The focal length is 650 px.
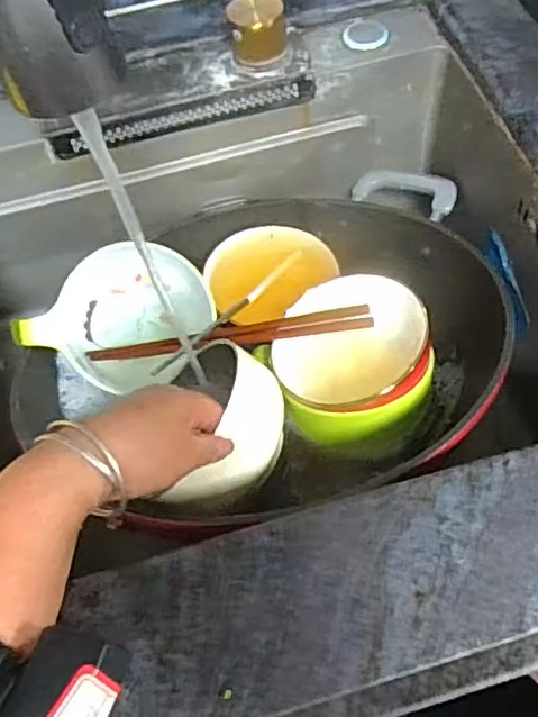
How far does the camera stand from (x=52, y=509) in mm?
305

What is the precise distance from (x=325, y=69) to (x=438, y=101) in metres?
0.112

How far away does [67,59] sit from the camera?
0.853ft

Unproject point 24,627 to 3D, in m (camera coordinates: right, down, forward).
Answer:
(-0.103, 0.114, 0.284)

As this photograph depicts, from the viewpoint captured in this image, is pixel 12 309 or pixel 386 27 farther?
pixel 12 309

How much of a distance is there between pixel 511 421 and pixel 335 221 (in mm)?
252

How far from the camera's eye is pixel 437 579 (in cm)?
30.9

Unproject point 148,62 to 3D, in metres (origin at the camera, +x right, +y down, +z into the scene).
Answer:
(-0.101, -0.251, 0.553)

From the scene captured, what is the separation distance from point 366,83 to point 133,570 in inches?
17.29

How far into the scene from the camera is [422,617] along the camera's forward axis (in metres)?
0.302

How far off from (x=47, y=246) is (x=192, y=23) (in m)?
0.241

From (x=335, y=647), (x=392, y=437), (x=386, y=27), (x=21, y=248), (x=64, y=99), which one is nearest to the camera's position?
(x=64, y=99)

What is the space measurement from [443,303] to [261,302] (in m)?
0.161

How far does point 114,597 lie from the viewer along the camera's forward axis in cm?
32.7

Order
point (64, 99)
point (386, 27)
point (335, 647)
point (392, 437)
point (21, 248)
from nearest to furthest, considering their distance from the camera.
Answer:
point (64, 99) → point (335, 647) → point (392, 437) → point (386, 27) → point (21, 248)

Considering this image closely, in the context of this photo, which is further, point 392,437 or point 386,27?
point 386,27

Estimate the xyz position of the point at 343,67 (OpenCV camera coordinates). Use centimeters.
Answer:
(6.3, -24.6, 54.3)

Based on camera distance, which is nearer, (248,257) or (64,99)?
(64,99)

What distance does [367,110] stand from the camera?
0.578 m

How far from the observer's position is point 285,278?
0.582 m

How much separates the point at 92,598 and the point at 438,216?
42.7cm

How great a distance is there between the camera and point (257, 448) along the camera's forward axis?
0.449 metres

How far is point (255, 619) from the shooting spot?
12.31 inches
